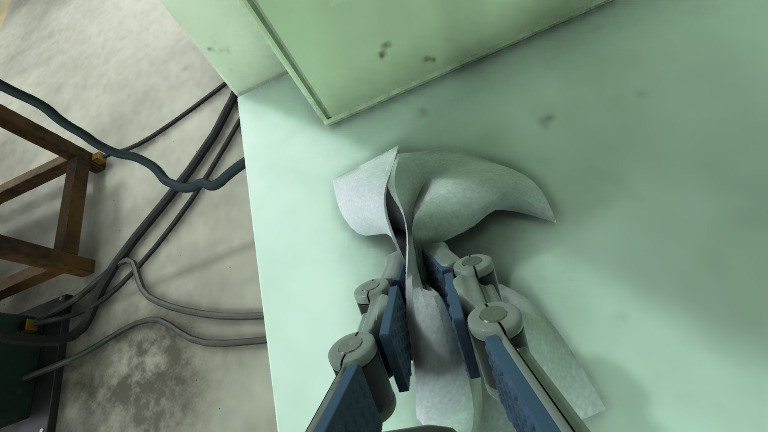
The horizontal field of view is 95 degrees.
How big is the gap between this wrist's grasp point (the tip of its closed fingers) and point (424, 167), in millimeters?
76

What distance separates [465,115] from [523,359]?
177 millimetres

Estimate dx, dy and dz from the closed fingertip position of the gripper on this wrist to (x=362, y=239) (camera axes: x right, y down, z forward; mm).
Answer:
(-33, -17, 50)

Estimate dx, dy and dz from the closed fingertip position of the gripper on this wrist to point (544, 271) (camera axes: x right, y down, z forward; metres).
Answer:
(0.062, -0.003, 0.014)

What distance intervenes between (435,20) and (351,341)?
18.7cm

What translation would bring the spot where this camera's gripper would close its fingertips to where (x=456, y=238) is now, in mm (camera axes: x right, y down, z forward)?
(21, -19, 33)

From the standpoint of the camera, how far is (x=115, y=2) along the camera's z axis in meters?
2.38

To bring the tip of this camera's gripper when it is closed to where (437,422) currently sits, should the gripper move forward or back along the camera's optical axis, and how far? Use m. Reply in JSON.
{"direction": "back", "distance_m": 0.032}

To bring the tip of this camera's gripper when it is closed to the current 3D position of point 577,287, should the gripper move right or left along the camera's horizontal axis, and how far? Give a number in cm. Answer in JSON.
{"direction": "right", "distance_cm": 7.5}

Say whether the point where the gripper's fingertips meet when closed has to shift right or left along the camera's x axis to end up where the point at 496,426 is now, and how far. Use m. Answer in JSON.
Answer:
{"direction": "right", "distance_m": 0.030}

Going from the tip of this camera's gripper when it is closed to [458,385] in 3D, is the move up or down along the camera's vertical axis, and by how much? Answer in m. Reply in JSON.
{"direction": "down", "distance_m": 0.030}

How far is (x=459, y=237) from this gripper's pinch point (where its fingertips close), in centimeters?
4.5

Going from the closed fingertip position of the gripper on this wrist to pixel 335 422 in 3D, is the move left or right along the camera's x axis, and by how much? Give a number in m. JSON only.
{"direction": "left", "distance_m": 0.032}

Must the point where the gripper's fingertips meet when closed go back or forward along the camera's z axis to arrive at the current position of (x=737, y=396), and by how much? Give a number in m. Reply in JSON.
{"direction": "back", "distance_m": 0.025}

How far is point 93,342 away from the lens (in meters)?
1.33

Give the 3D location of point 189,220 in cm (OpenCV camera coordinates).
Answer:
(-78.5, 1.8, 143.2)

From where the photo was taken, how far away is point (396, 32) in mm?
209

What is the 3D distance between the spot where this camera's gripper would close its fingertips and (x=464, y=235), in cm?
4.6

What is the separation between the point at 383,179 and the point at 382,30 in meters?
0.09

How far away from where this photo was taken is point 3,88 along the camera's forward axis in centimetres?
53.9
